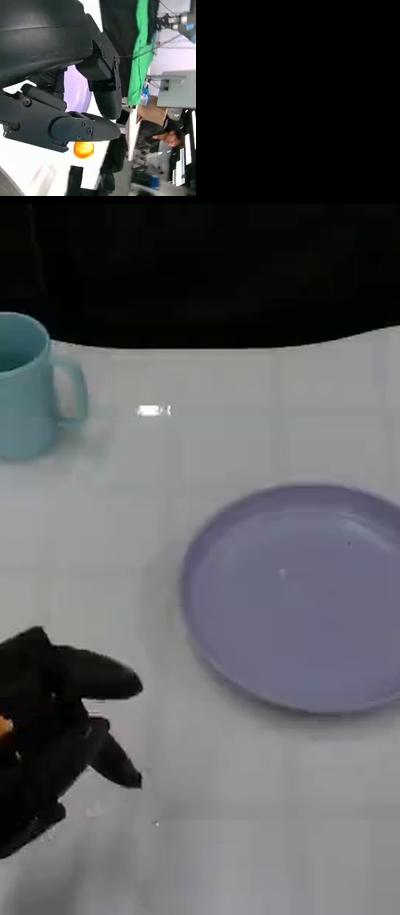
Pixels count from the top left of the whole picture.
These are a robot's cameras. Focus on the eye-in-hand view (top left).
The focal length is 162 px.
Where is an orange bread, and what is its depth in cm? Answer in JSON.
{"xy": [83, 149], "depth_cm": 46.9}
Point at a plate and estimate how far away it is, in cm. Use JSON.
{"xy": [78, 87], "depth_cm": 45.5}
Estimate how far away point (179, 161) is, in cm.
469.4
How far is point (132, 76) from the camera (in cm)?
91.1
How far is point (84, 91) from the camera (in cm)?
47.2
